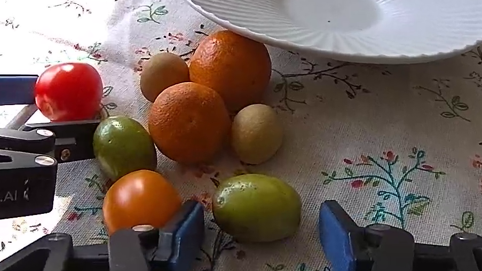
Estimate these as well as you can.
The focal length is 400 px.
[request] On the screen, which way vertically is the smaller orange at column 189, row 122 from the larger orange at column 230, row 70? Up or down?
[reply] down
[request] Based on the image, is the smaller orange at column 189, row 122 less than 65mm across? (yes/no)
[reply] yes
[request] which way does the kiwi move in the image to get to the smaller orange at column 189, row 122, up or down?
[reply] down
